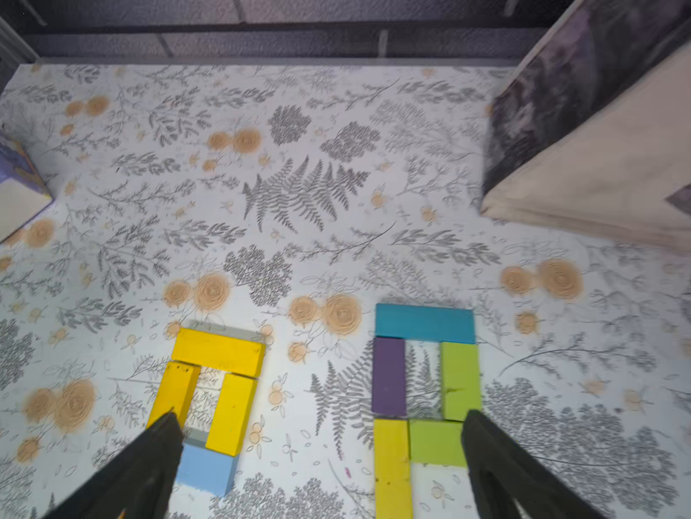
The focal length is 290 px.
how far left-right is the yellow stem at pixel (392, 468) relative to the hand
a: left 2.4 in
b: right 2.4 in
b
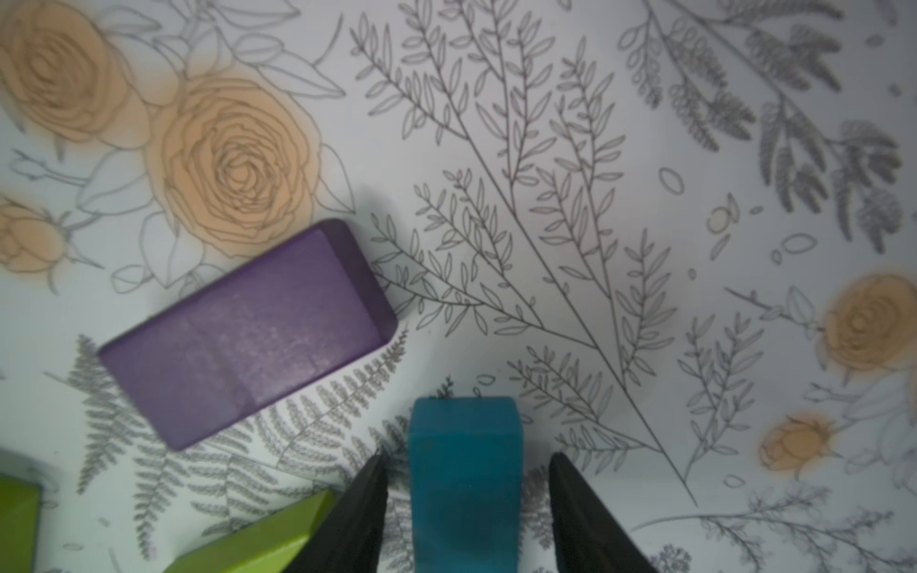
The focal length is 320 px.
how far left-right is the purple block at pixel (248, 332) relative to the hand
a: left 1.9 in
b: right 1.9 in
a
